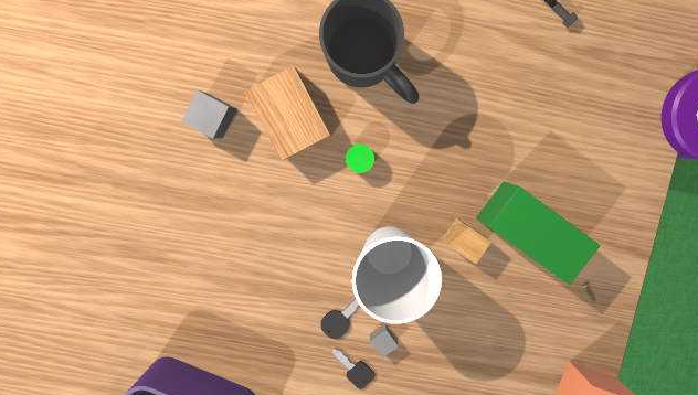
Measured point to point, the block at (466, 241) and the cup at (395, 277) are 3.1 inches apart.
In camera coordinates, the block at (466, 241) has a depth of 18.9 inches.
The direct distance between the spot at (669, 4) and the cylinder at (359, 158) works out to 13.1 inches.
